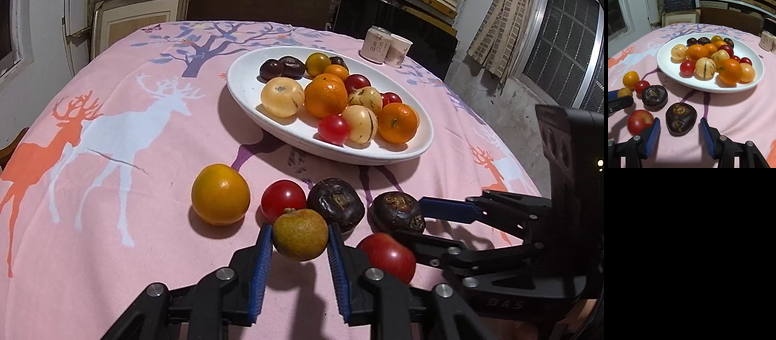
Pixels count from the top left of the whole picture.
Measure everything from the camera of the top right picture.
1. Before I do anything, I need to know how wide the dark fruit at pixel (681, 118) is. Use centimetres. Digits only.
4.1
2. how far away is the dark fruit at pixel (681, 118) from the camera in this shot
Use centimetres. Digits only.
11.8
